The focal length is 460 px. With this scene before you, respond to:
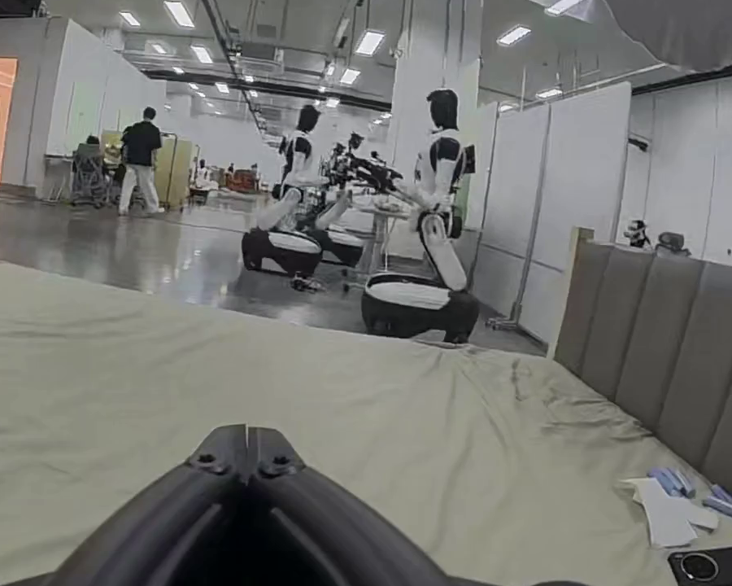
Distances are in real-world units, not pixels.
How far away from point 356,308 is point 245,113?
19.337 ft

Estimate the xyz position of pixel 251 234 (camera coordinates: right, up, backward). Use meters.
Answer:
(-1.021, 0.521, -4.055)

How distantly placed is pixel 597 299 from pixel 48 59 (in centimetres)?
797.4

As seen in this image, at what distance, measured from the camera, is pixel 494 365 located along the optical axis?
1168mm

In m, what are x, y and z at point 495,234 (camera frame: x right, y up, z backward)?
(1.225, 0.510, -4.261)

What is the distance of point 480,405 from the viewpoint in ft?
2.91

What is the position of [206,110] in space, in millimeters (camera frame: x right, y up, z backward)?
(-2849, 3389, -7735)

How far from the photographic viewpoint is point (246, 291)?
3.46m

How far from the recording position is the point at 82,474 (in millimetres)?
408

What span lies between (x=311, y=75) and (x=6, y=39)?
5.86 m

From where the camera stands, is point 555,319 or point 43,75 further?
point 43,75

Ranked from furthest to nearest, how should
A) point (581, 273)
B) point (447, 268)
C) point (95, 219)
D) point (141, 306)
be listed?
point (95, 219) > point (447, 268) > point (581, 273) > point (141, 306)

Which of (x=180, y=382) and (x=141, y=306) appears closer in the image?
(x=180, y=382)

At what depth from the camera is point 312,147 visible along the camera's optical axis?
13.019 ft

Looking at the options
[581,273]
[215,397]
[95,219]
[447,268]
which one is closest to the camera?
[215,397]

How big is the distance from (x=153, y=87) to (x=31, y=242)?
5.47 meters

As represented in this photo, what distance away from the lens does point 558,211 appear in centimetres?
325.1

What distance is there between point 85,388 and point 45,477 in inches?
8.79

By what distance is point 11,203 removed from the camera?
5326mm

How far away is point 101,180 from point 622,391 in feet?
23.50

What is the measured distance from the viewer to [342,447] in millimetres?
635

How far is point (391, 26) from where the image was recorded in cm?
712.3

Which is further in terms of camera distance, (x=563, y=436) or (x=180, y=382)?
(x=563, y=436)
